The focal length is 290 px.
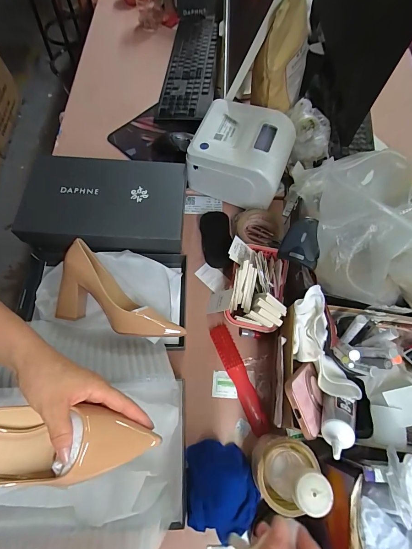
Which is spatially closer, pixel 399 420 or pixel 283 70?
pixel 399 420

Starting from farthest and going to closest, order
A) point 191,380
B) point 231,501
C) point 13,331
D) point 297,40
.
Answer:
point 297,40 → point 191,380 → point 231,501 → point 13,331

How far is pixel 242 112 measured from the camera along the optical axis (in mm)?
598

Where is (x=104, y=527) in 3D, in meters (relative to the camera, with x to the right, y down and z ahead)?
(-0.123, 0.308, 0.347)

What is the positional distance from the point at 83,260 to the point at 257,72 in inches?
20.70

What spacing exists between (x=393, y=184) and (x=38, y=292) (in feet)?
1.962

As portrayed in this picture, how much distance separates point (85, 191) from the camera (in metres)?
0.542

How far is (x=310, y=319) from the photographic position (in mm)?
452

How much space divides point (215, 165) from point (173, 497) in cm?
54.4

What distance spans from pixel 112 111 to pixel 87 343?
1.268 metres

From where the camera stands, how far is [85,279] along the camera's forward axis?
48.8 centimetres

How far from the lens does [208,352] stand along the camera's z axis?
1.722 ft

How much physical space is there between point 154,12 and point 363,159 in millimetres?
865

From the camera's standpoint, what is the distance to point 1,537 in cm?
34.5

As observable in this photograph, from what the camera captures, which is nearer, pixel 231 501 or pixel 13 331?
pixel 13 331

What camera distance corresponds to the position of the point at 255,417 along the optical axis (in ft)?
1.582

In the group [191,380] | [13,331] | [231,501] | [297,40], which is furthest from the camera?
[297,40]

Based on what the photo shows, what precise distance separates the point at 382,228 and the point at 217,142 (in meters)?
0.344

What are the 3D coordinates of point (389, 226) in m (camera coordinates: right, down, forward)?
(0.234, -0.061, 0.365)

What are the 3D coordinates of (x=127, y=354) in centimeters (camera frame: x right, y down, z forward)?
(-12.6, 12.9, 46.0)

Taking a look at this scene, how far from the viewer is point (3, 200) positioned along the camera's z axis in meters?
1.459

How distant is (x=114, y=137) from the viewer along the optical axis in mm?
716
